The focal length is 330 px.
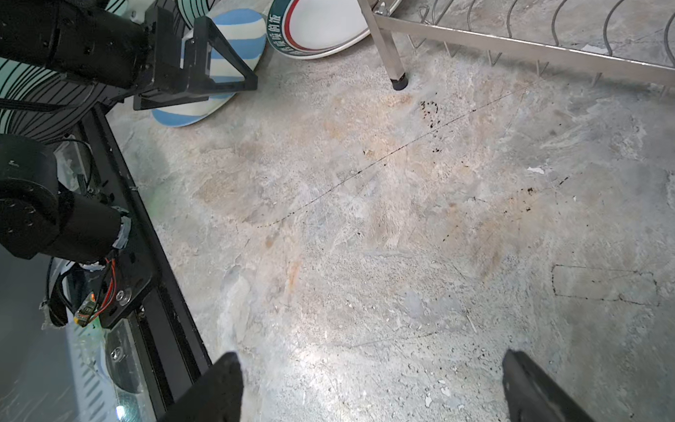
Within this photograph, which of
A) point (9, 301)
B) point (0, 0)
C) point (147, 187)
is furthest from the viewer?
point (9, 301)

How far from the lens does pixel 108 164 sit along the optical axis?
19.67 inches

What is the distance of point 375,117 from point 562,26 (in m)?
0.183

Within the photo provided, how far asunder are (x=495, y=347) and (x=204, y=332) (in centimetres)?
24.4

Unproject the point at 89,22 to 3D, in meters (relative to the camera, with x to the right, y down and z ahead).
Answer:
(-0.189, -0.136, 0.264)

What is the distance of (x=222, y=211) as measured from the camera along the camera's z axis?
36.7cm

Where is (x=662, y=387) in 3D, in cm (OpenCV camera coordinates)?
(17.3, 8.8, 16.7)

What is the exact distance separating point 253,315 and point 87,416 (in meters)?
0.178

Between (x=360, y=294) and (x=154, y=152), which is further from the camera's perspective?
(x=154, y=152)

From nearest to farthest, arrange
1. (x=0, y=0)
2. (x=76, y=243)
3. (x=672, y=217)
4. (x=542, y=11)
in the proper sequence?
(x=672, y=217)
(x=0, y=0)
(x=542, y=11)
(x=76, y=243)

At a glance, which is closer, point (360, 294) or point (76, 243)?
point (360, 294)

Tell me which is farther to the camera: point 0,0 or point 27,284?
point 27,284

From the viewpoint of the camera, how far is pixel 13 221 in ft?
1.023

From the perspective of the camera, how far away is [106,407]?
33.2 cm

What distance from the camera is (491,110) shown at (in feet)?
0.874

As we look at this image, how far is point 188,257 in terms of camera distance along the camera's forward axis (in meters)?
0.364

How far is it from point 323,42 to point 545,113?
0.261 meters

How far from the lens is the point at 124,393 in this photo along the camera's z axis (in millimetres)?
329

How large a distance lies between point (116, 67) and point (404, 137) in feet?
0.821

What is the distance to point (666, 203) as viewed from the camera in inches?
7.46

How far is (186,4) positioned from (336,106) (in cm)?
42.8

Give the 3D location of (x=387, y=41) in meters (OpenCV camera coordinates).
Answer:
(0.044, -0.138, 0.274)

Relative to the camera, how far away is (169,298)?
0.356 m
